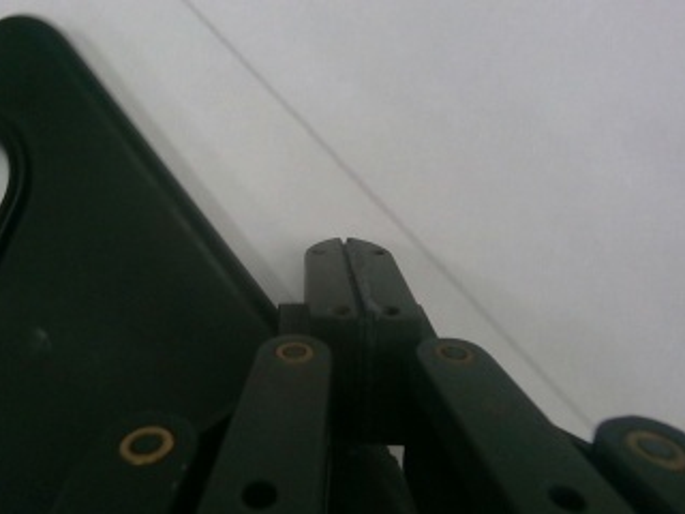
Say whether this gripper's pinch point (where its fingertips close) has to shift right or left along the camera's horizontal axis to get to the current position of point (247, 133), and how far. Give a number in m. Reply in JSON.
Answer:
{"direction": "left", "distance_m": 0.023}

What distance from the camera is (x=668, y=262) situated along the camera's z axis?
0.116 metres

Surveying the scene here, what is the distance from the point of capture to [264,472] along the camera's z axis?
0.048 metres

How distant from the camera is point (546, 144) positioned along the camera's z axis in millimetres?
120

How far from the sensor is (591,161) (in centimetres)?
11.9

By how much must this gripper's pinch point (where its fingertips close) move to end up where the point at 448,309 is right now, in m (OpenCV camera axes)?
(0.026, 0.004, 0.000)

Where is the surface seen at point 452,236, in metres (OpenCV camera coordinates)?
(0.026, -0.005, 0.116)

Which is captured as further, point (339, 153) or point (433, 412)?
point (339, 153)

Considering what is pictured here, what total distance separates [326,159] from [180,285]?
5.0cm

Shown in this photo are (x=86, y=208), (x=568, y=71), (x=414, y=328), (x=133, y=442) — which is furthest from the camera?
(x=568, y=71)

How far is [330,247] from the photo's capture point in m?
0.109

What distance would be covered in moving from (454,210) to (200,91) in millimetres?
73

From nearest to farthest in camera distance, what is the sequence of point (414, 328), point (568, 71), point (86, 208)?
point (414, 328) < point (86, 208) < point (568, 71)

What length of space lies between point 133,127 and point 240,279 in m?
0.051

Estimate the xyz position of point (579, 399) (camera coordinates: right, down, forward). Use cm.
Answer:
(5.3, 3.2, 11.0)

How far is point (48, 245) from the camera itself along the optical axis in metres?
0.098

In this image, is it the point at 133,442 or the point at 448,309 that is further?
the point at 448,309

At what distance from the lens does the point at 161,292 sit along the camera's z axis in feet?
0.291

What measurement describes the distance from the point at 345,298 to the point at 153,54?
9.1 centimetres

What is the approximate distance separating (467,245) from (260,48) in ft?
0.245

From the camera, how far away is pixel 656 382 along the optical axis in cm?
11.1

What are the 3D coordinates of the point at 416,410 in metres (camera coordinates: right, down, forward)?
(0.011, 0.023, 0.071)

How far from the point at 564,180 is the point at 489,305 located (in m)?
0.036

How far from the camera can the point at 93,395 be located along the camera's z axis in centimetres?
8.5

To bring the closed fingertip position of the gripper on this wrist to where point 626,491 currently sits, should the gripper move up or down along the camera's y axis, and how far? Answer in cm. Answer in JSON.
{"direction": "down", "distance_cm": 1.8}

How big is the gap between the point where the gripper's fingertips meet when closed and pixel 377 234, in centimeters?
1.7

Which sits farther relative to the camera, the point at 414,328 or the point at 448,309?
the point at 448,309
